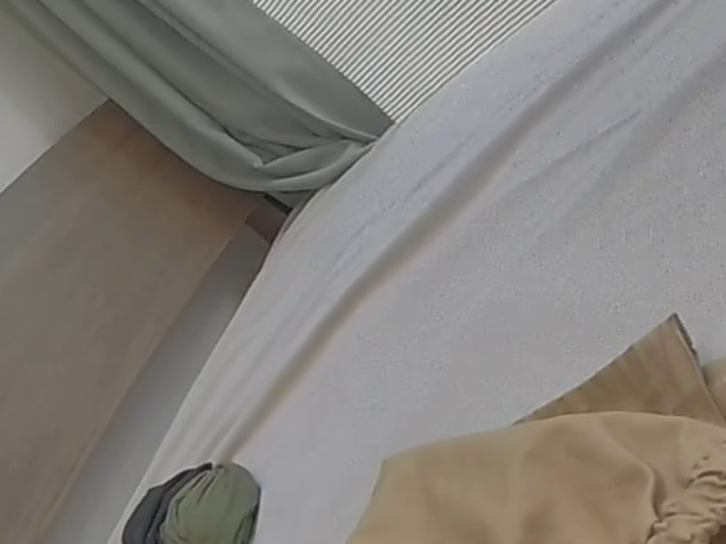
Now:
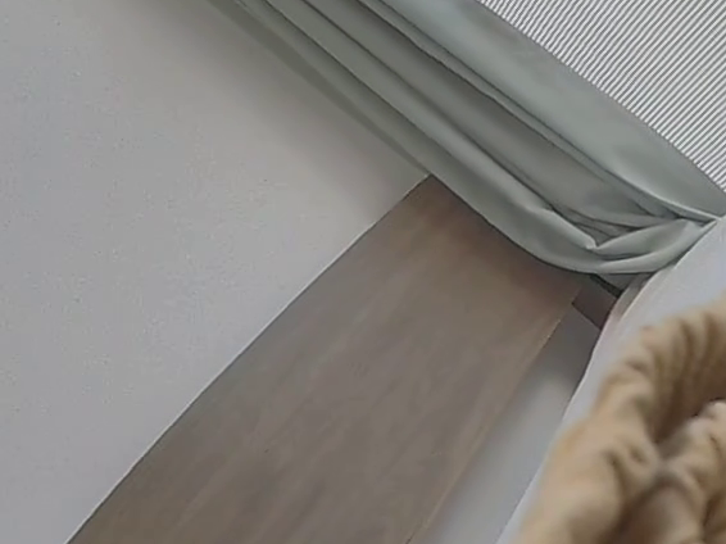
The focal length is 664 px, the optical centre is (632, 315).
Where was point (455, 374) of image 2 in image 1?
[128, 288]
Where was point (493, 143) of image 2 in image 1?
[167, 66]
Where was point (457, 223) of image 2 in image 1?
[135, 145]
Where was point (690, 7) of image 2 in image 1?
out of view
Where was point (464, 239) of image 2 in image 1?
[140, 160]
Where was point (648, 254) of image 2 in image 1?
[312, 172]
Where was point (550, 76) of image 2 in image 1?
[223, 2]
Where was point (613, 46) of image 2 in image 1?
out of view
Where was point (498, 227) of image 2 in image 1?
[172, 148]
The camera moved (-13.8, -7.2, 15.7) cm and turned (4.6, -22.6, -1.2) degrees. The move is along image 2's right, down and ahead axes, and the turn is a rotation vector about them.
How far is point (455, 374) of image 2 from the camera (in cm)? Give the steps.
In image 1: (128, 288)
Lens distortion: too large to triangulate
Estimated depth ~ 113.2 cm
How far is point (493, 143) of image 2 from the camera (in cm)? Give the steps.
In image 1: (167, 66)
Lens distortion: too large to triangulate
Estimated depth ~ 120.6 cm
